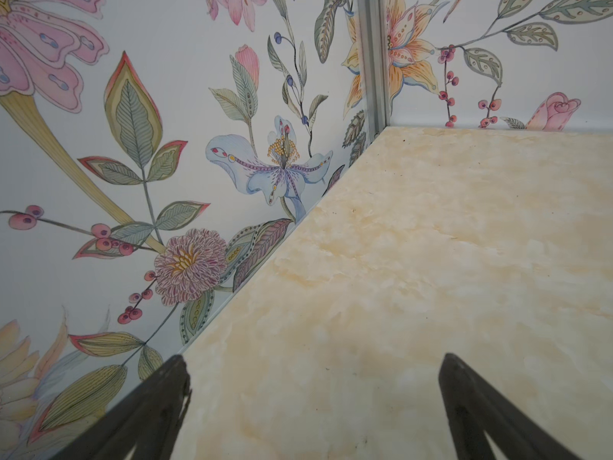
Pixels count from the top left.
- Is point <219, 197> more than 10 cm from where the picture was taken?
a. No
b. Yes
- b.
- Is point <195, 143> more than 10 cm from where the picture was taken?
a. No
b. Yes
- b.
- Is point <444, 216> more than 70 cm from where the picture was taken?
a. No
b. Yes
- a.
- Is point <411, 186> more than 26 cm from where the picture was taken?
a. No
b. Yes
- b.
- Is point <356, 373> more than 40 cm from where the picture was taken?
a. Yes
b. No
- b.
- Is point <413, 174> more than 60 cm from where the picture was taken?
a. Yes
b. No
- b.
